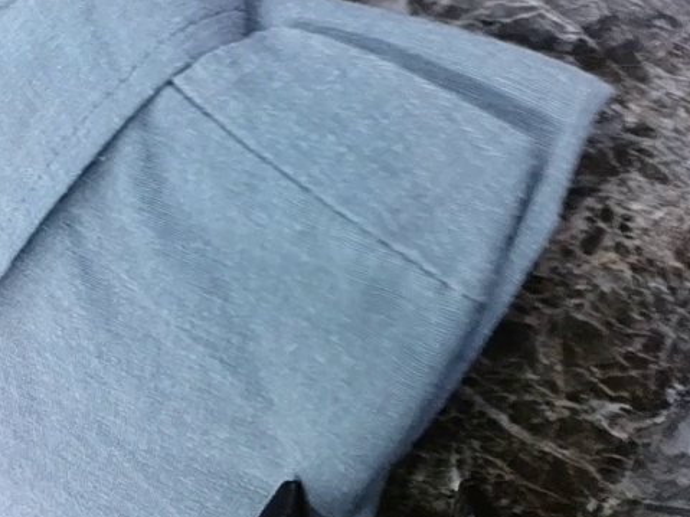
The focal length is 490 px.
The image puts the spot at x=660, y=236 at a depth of 8.0 cm.
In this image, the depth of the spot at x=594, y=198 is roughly 8.3 cm.
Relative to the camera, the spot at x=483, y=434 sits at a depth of 9.3 cm.
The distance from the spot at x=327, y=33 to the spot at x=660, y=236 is 7.2 cm.
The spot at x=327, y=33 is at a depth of 8.0 cm.
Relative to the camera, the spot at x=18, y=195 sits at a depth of 9.3 cm.
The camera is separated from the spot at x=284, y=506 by 8.2 cm.
